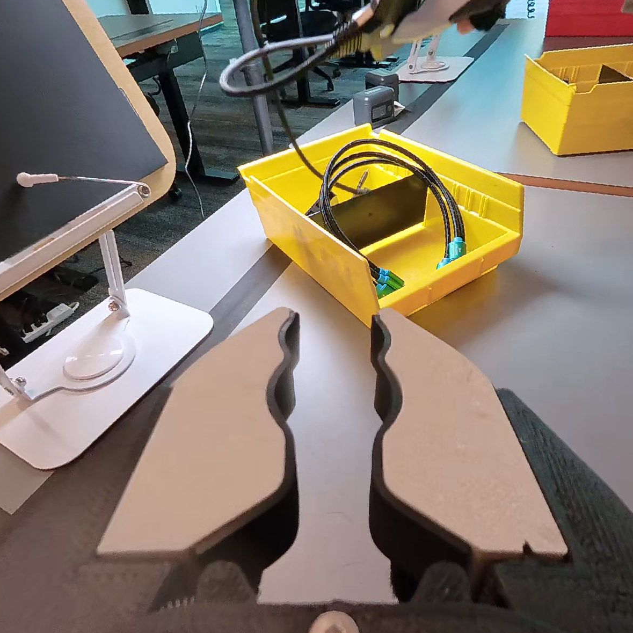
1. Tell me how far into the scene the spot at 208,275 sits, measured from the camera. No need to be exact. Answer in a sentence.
The camera sees the spot at 208,275 at a depth of 59 centimeters.
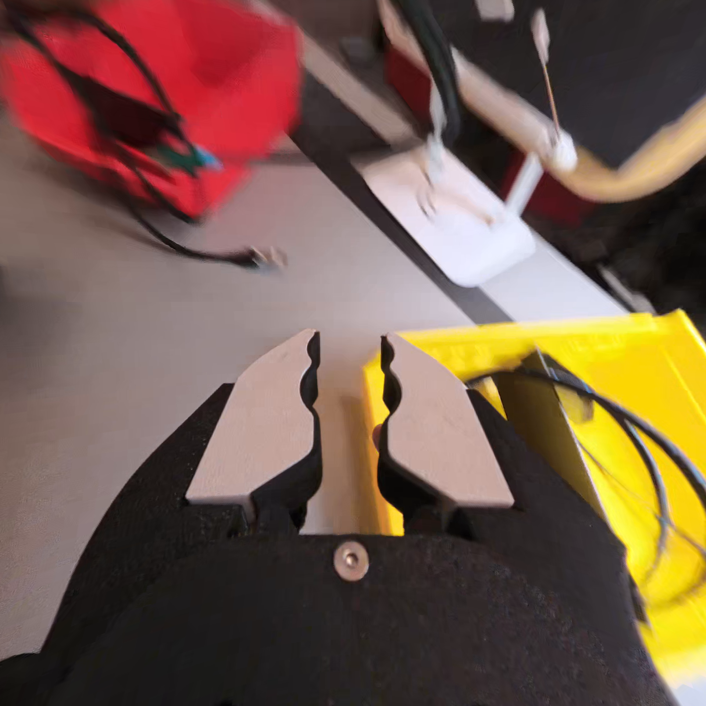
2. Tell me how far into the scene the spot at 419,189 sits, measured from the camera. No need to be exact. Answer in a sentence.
The camera sees the spot at 419,189 at a depth of 45 centimeters.
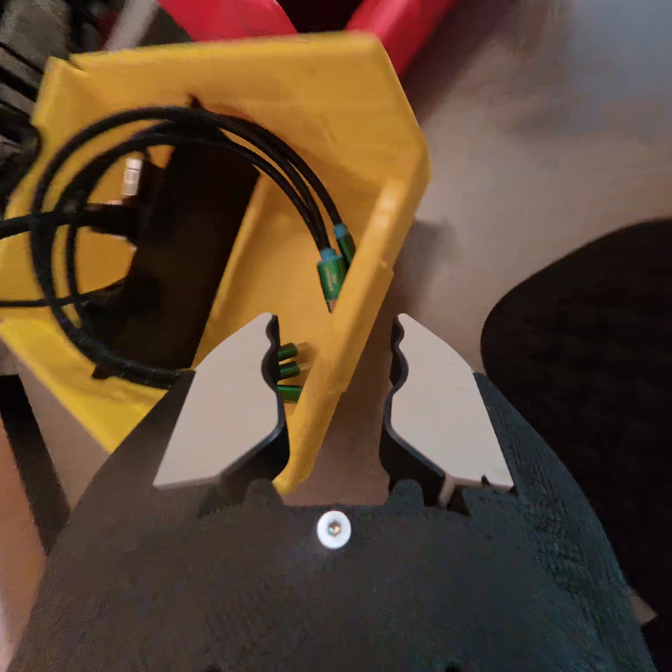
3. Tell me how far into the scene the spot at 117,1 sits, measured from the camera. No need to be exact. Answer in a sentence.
The camera sees the spot at 117,1 at a depth of 180 centimeters.
